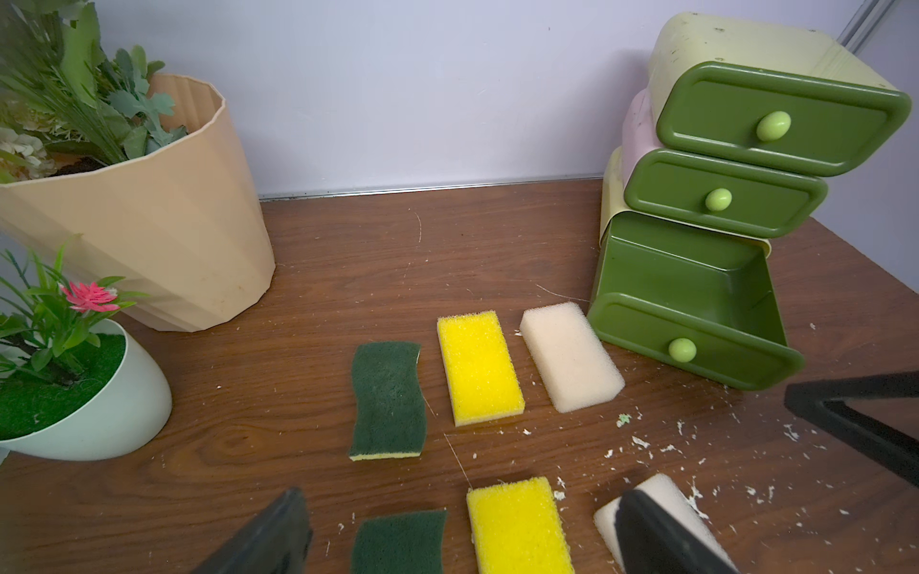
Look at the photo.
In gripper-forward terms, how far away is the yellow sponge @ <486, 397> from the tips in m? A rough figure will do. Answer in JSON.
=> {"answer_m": 0.18}
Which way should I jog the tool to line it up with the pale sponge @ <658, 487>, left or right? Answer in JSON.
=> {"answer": "right"}
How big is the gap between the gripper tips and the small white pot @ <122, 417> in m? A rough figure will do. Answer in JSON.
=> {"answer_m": 0.31}
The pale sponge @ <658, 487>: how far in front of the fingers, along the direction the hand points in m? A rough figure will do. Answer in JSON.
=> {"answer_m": 0.12}
